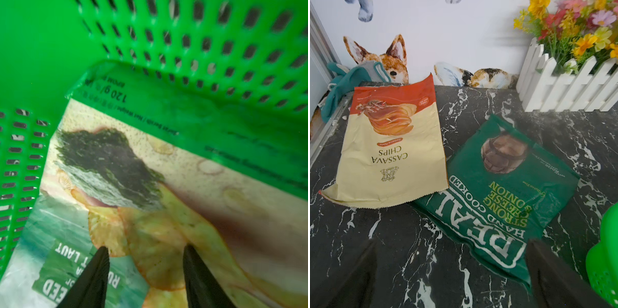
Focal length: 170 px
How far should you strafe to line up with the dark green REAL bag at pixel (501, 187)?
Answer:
72 mm to the right, approximately.
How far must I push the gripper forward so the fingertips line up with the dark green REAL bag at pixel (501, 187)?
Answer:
It's 152 mm.
